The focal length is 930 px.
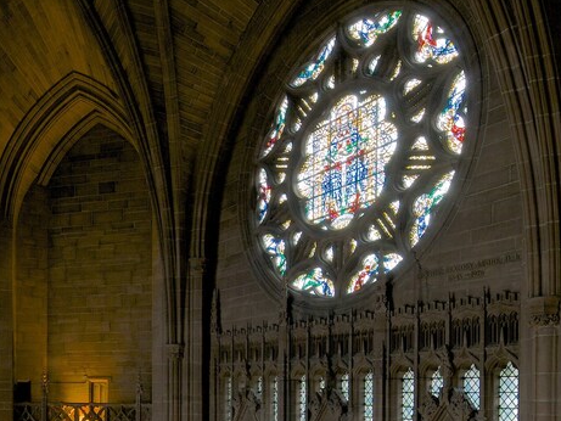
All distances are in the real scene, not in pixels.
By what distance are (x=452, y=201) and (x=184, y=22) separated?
15.2 feet

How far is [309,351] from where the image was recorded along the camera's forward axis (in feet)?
35.2

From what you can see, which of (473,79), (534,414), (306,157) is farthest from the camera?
(306,157)

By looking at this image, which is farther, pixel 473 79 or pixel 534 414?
pixel 473 79

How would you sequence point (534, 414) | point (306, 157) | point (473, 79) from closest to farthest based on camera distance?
1. point (534, 414)
2. point (473, 79)
3. point (306, 157)

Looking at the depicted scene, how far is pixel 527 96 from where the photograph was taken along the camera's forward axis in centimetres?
778

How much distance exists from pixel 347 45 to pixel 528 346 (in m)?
4.58

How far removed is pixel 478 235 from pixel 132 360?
797 cm

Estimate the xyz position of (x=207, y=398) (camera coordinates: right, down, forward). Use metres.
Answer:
(-0.98, 2.54, 12.53)

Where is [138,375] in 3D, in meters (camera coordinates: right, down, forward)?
(-2.23, 2.60, 14.48)

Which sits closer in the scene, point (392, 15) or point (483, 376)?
point (483, 376)

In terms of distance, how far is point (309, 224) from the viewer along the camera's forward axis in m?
11.3

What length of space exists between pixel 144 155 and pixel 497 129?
5.42 metres

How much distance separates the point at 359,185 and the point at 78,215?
6560 millimetres

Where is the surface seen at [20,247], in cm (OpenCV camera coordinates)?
(-437, 62, 1531)

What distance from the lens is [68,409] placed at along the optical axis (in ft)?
49.5

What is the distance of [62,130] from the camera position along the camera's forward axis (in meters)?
14.8

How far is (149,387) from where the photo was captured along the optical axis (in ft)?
48.7

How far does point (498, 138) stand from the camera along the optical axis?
8846 mm

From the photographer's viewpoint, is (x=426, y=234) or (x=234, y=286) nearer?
(x=426, y=234)

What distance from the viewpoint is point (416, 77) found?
10.1 metres

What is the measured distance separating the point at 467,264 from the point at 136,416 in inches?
262

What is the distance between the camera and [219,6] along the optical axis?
11932 millimetres
